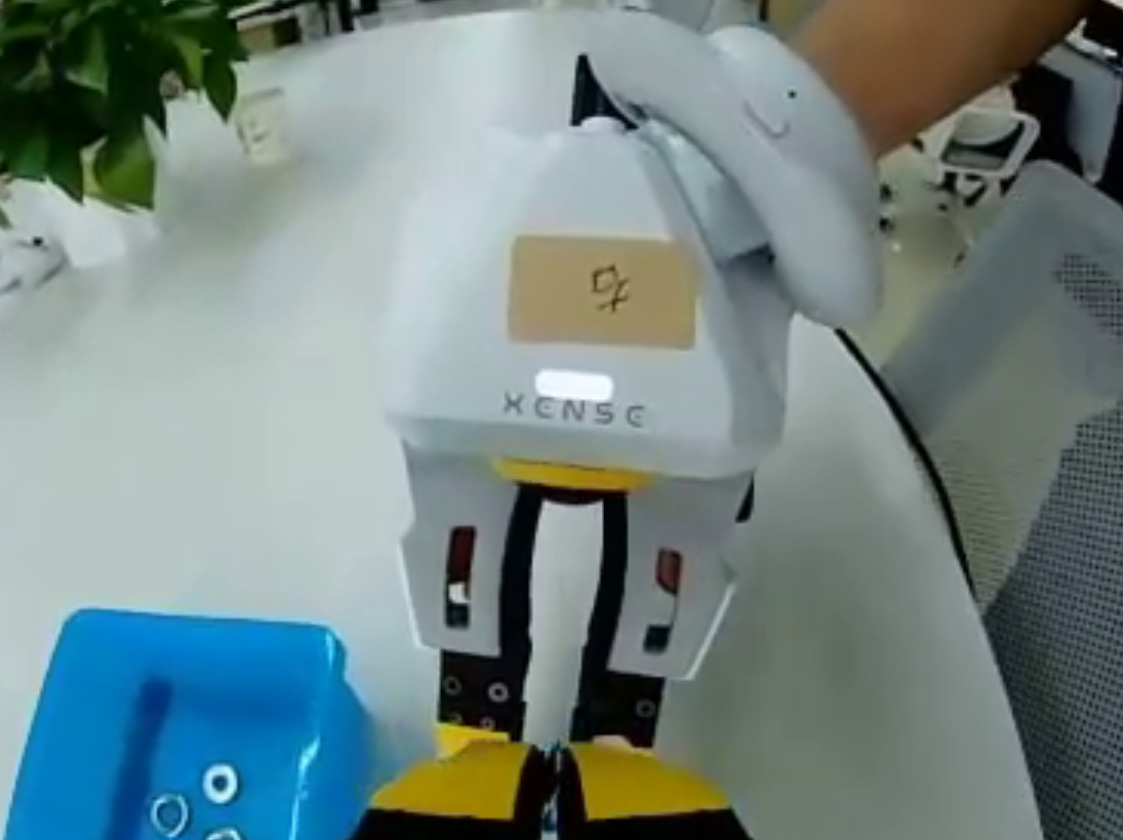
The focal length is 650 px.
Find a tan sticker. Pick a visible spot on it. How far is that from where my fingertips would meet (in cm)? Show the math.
Where the fingertips would meet: pixel (565, 757), depth ≈ 11.6 cm
Tan sticker: pixel (589, 293), depth ≈ 8.8 cm
Ahead = object depth − fingertip depth = 8.8 − 11.6 = -2.8 cm
Right of the fingertips ≈ 0.2 cm
Down from the fingertips ≈ -8.1 cm
Total distance = √(ahead² + right² + down²) = √((-2.8)² + 0.2² + (-8.1)²) = 8.6 cm
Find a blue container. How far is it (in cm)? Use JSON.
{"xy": [152, 696], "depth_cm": 22.4}
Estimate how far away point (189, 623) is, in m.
0.196
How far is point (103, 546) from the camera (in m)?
0.285
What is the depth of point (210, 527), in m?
0.292
